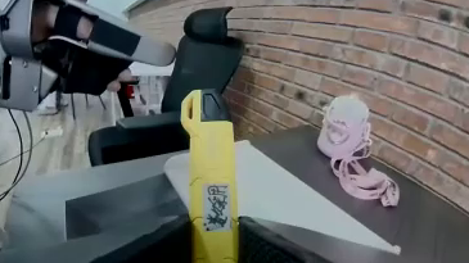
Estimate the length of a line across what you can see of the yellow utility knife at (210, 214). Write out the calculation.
Actual size ≈ 2.5 cm
Edges: (190, 215), (237, 213)
Size in the image = √((237 - 190)² + (215 - 213)²) = 47 px
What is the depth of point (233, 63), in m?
0.762
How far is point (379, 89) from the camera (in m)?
0.459
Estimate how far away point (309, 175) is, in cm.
38.7
